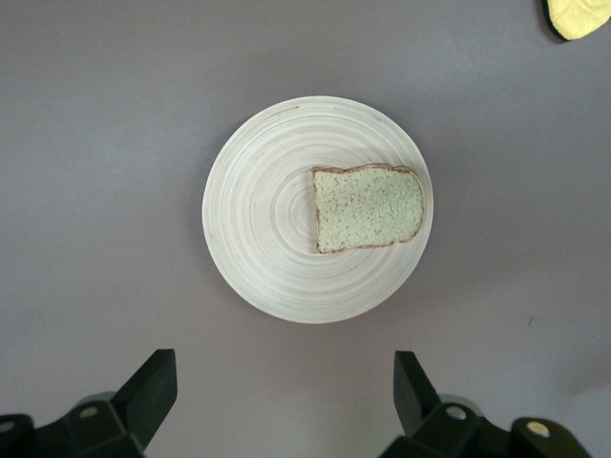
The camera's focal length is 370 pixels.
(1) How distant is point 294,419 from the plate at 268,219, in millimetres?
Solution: ~341 millimetres
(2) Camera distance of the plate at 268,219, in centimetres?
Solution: Around 50 centimetres.
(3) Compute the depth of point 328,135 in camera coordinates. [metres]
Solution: About 0.48 metres from the camera.
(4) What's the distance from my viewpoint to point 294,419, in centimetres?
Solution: It's 60 centimetres away.
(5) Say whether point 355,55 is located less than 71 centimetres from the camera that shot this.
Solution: Yes.
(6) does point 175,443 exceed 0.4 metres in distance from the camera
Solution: Yes.
